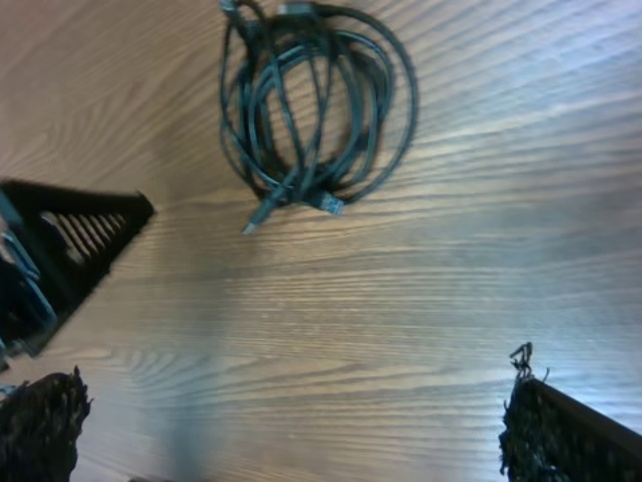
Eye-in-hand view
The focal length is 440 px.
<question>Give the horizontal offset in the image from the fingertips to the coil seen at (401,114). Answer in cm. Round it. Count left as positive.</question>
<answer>-7</answer>
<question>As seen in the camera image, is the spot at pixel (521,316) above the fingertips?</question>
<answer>Yes.</answer>
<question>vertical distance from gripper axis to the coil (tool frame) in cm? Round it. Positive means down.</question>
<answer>-3</answer>
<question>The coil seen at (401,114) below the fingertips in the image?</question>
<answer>No.</answer>
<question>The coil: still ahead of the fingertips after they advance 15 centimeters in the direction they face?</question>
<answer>Yes.</answer>
